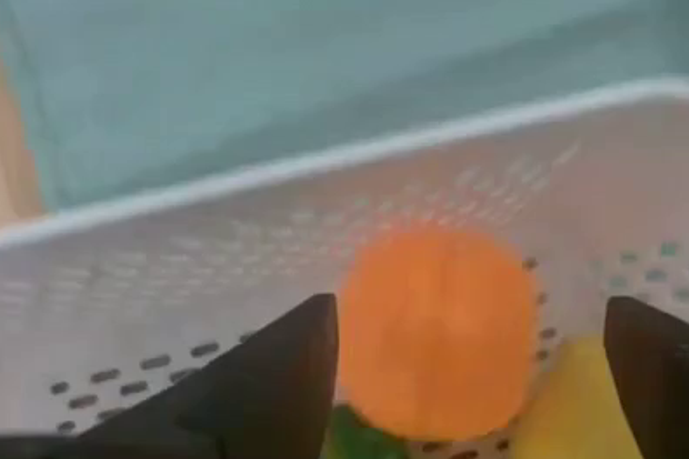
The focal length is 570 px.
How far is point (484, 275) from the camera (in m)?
0.131
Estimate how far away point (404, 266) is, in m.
0.131
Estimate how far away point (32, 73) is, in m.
0.175
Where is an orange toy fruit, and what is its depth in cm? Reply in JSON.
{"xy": [435, 303], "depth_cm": 12.9}
